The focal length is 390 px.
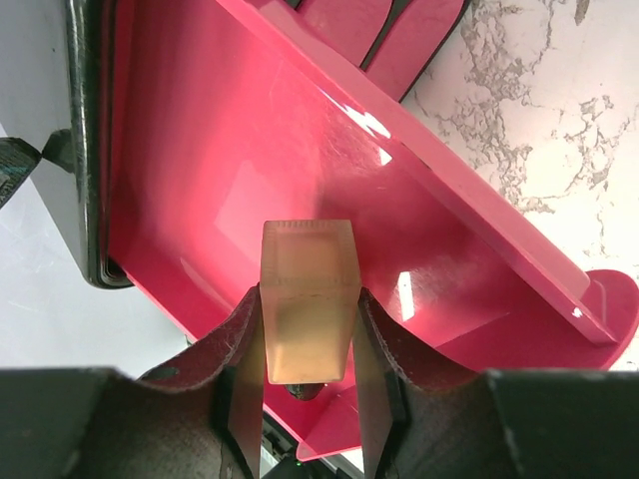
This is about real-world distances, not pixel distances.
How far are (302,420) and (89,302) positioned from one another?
0.478 m

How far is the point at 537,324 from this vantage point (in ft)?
0.363

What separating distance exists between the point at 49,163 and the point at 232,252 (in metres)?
0.087

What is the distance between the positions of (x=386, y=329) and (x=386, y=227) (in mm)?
48

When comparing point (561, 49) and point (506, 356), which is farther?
point (561, 49)

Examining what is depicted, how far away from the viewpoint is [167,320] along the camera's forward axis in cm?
66.9

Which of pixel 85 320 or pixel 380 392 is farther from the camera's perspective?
pixel 85 320

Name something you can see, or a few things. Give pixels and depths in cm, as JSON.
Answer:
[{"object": "peach tube", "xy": [308, 299], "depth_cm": 12.4}]

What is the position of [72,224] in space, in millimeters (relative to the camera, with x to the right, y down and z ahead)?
(-108, -7, 171)

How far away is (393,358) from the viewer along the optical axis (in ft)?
0.266

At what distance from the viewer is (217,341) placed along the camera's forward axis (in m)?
0.093

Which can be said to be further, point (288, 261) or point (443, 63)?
point (443, 63)

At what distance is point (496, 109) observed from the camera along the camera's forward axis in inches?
8.07

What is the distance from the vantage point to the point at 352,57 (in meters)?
0.168

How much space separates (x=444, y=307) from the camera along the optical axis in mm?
140

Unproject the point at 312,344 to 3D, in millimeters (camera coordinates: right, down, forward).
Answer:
(-2, 37, 138)

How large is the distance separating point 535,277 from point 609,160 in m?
0.131

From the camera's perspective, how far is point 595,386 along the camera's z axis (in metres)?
0.033
